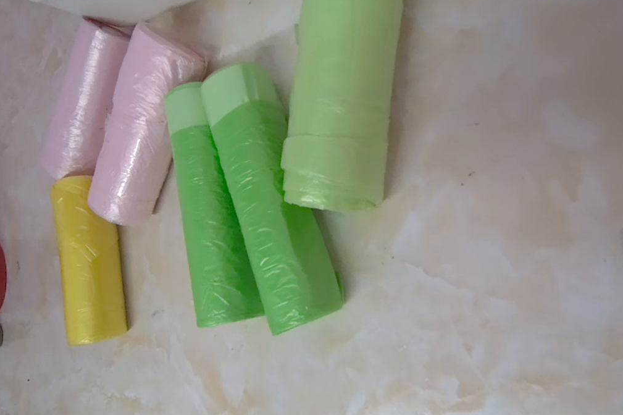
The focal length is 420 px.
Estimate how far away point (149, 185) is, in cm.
31.8
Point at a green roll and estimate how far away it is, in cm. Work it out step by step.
Location: (297, 281)
Endpoints: (227, 67), (309, 321)
Size in pixels = sqrt((309 - 227)^2 + (321 - 67)^2) = 267 px
Actual size: about 14.4 cm
Distance = focal length * actual size / size in pixels = 420 * 14.4 / 267 = 22.7 cm
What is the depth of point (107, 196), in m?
0.311
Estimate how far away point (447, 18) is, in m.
0.214
